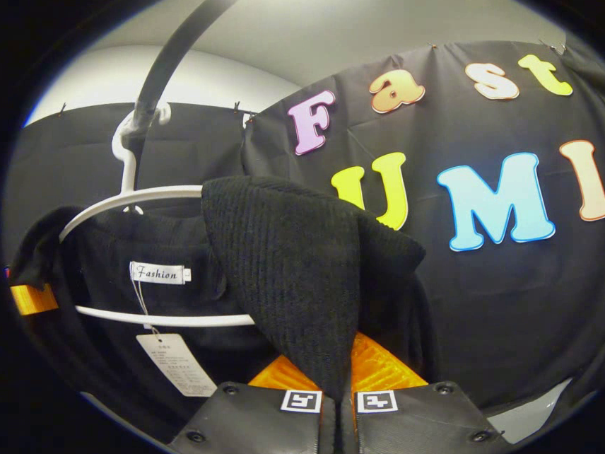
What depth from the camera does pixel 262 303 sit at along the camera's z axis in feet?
0.34

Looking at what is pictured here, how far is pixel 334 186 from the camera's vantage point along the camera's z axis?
2.891 ft

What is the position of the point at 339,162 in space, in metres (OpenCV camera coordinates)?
(0.147, -0.304, 0.890)

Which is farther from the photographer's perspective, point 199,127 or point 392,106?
point 199,127

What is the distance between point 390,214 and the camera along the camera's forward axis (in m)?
0.72

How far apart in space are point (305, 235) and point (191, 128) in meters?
1.36

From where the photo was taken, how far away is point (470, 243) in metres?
0.54

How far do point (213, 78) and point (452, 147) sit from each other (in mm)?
2803

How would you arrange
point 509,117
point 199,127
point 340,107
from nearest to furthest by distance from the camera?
point 509,117, point 340,107, point 199,127

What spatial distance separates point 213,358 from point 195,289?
0.224 ft

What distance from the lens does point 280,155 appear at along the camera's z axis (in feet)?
3.58

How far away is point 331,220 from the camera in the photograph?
0.389 feet

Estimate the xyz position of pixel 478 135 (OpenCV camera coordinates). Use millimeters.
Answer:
(578, -367, 532)

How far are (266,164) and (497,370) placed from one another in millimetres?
1421

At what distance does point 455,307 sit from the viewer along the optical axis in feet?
1.77

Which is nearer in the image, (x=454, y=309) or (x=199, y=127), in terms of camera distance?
(x=454, y=309)

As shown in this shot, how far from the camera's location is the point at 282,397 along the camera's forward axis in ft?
0.20

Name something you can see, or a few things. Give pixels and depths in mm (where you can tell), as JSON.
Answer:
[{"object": "white hanger", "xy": [159, 319]}, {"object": "paper tag", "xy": [177, 365], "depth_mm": 147}]
